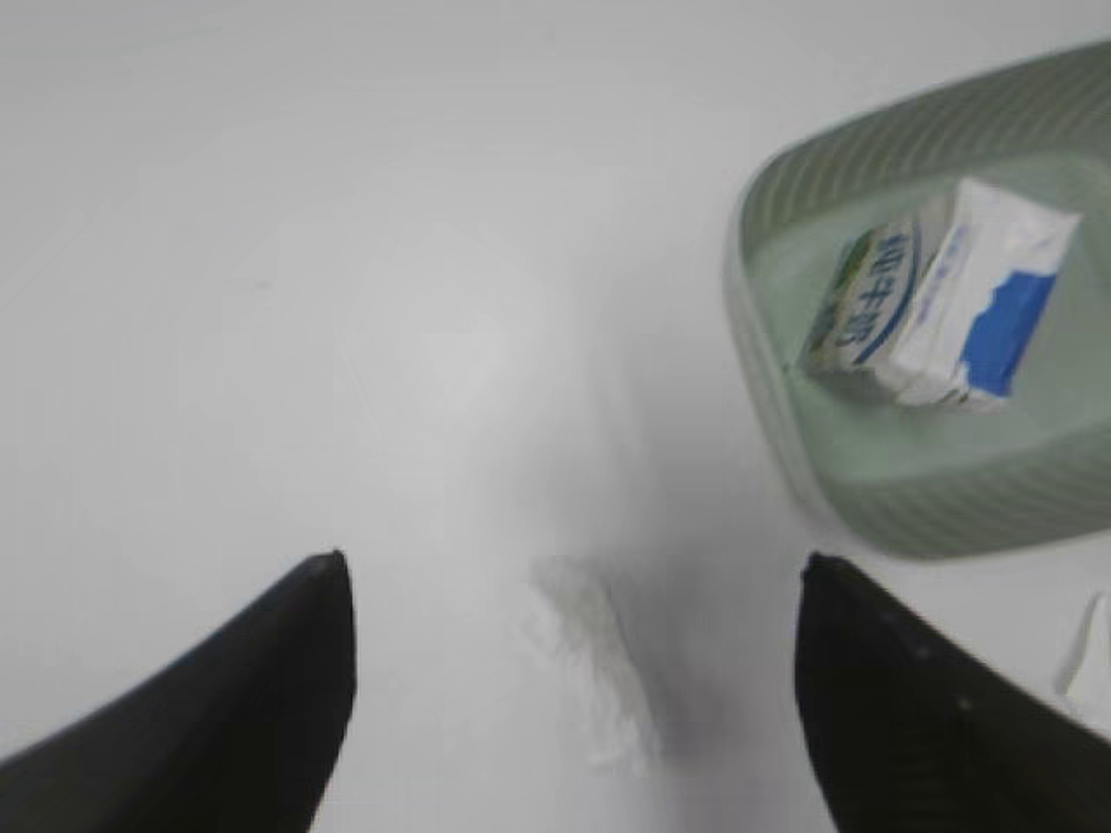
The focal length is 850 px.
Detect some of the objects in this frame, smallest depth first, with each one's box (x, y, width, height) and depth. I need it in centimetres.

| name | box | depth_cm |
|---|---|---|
| blue and white package | [804, 177, 276, 233] | 26.7 |
| crumpled white tissue | [517, 562, 143, 212] | 33.9 |
| green plastic basket | [727, 43, 384, 512] | 35.5 |

